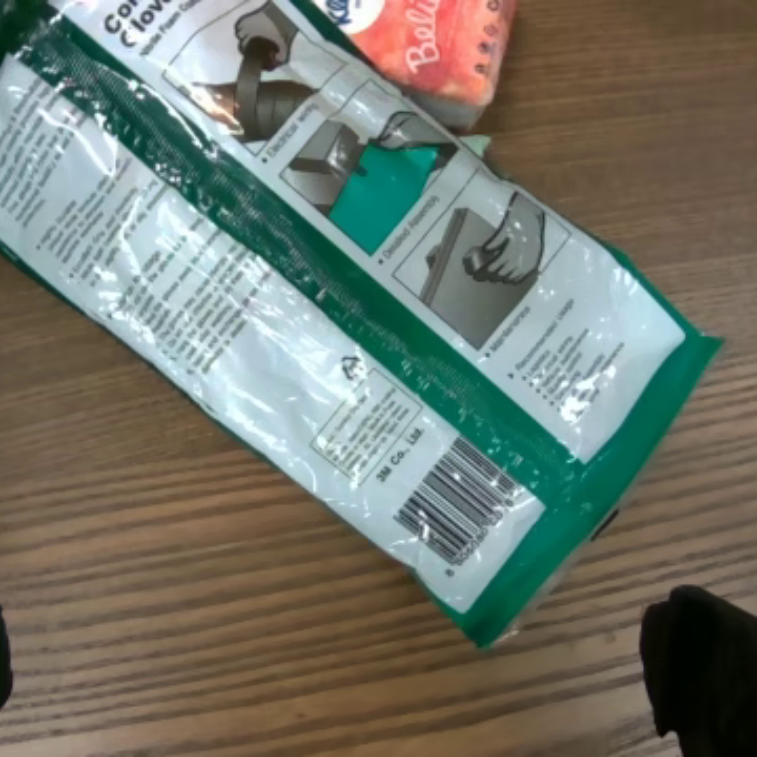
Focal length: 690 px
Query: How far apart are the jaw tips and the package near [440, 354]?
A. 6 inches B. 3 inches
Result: A.
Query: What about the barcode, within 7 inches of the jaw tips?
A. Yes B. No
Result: A.
